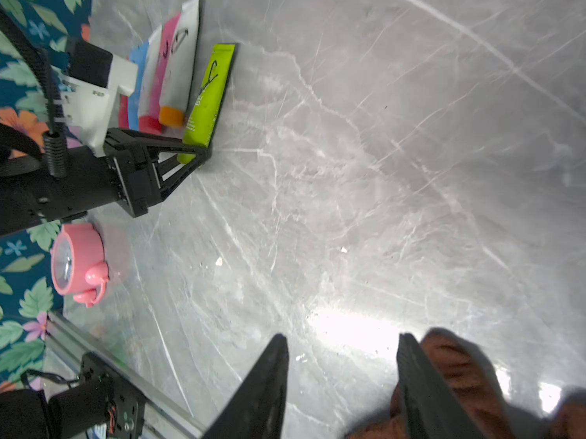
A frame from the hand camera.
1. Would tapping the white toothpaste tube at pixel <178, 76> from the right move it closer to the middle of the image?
no
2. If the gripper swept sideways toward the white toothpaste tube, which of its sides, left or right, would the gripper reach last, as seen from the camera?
left
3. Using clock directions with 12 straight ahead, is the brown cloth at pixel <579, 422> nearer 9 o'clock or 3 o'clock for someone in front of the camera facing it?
9 o'clock
